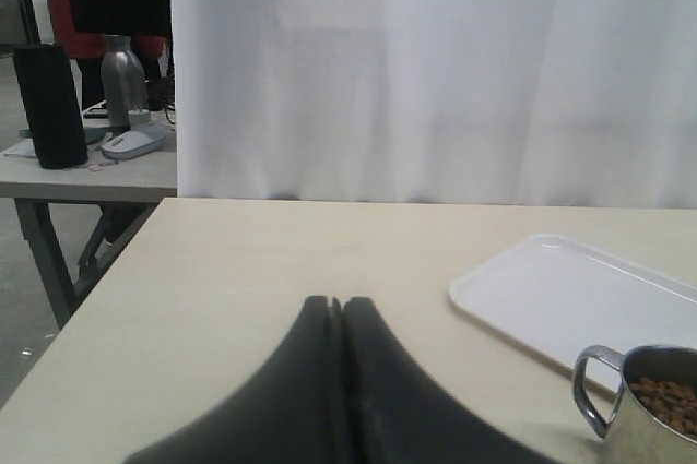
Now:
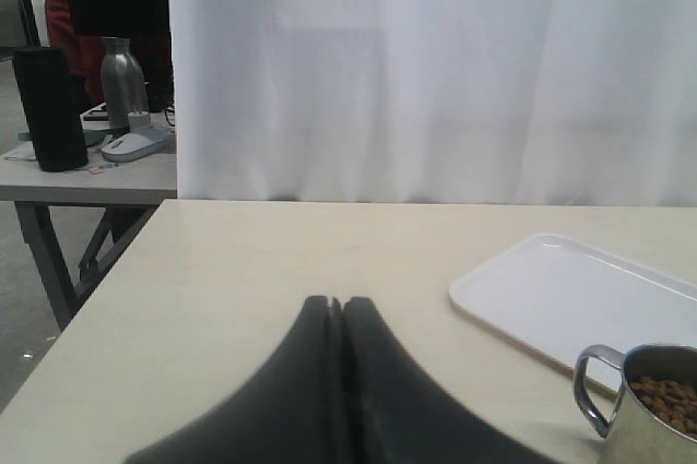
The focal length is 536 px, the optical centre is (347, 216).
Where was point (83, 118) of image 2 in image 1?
[83, 116]
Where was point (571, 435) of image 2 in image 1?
[571, 435]
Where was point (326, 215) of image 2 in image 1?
[326, 214]
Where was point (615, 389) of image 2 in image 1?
[614, 389]
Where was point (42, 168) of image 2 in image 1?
[41, 165]
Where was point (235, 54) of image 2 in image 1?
[236, 52]
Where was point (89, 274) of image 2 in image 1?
[88, 271]
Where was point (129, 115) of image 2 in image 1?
[129, 112]
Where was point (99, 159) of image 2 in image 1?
[99, 157]
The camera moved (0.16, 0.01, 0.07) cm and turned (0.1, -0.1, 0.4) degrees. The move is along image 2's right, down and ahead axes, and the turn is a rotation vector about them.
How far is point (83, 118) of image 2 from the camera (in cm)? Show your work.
In image 1: (83, 116)
Lens distortion: small
Without the rotation = (83, 116) rotated by (-0.1, 0.1, -0.4) degrees = (84, 119)
Disparity in x = 84 − 83 = 1 px, too small to triangulate
Depth ≈ 118.6 cm
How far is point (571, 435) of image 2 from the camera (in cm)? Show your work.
In image 1: (571, 435)
Lens distortion: small
Without the rotation = (571, 435) rotated by (-0.1, 0.1, -0.4) degrees = (574, 435)
Disparity in x = 574 − 571 = 3 px, too small to triangulate
Depth ≈ 36.9 cm
